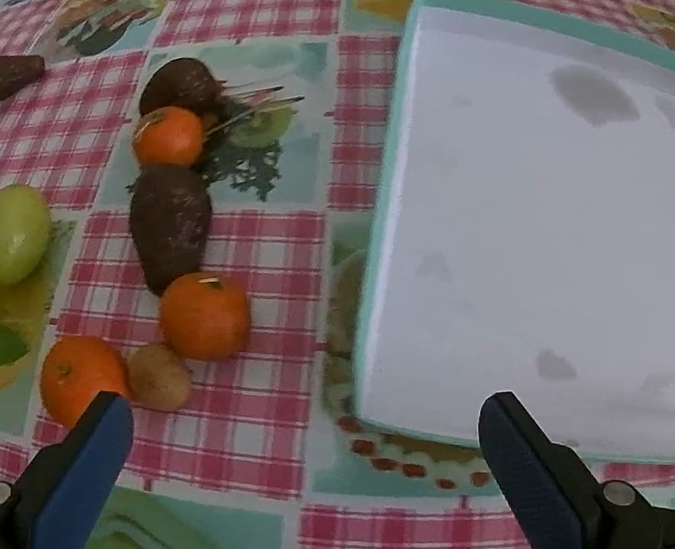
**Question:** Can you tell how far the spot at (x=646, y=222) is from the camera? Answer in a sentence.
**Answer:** The camera sees the spot at (x=646, y=222) at a depth of 7.9 in.

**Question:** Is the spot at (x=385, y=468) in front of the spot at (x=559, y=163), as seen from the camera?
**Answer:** yes

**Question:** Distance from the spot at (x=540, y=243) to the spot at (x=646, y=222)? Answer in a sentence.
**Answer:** A straight line from the spot at (x=646, y=222) to the spot at (x=540, y=243) would be 2.7 in long.

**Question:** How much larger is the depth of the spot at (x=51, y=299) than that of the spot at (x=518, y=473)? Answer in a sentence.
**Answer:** In this image, the spot at (x=51, y=299) is behind the spot at (x=518, y=473) by roughly 4.4 in.

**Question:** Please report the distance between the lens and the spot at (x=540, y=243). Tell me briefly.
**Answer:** The depth of the spot at (x=540, y=243) is 7.8 in.

